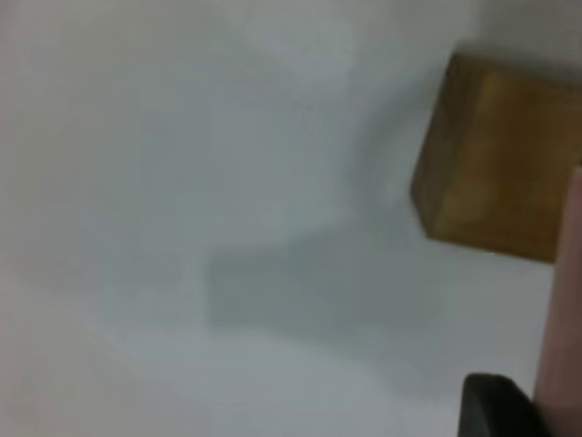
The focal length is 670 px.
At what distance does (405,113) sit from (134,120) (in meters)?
0.064

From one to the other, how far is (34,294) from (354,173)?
0.299ft

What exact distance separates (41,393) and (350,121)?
117 millimetres

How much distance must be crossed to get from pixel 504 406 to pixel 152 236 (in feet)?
0.321

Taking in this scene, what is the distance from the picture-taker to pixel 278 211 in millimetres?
168

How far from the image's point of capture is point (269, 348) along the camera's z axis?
0.184m

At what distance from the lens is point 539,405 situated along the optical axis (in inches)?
4.16

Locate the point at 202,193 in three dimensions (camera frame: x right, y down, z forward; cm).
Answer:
(-2.2, -0.6, 16.7)

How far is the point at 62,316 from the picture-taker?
0.183 metres

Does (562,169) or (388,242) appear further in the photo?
(388,242)

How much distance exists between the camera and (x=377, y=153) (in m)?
0.162

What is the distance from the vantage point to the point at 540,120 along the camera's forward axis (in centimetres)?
13.7

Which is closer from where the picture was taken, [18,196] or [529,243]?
[529,243]

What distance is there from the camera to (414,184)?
6.37 inches

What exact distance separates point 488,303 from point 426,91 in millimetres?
59

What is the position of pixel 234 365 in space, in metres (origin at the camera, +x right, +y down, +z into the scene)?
(-0.016, 0.041, 0.186)

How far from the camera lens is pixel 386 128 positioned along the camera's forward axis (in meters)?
0.159

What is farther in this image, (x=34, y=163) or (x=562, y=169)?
(x=34, y=163)

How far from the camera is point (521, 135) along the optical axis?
0.451ft

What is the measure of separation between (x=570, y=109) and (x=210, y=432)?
129mm

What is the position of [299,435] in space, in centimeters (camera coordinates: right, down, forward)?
(0.3, 6.3, 19.4)

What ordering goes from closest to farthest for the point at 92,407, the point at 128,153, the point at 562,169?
the point at 562,169 < the point at 128,153 < the point at 92,407

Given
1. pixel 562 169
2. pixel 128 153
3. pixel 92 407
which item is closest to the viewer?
pixel 562 169
